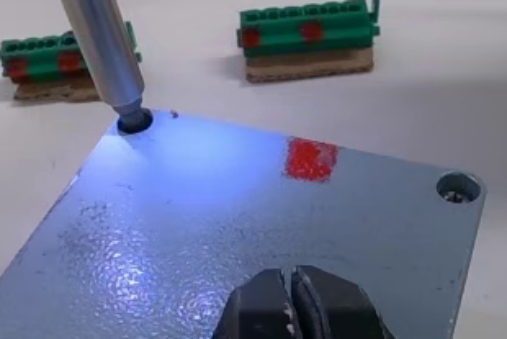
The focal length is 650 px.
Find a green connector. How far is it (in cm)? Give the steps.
Position in the image: (318, 27)
Edges: (238, 38), (376, 19)
Apparent size = √((376 - 238)² + (38 - 19)²) = 139 px
Actual size ≈ 4.7 cm
Distance from the camera = focal length × actual size / apparent size = 650 × 4.7 / 139 = 22.0 cm
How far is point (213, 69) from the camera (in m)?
0.234
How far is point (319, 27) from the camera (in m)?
0.217
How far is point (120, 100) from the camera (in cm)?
12.9
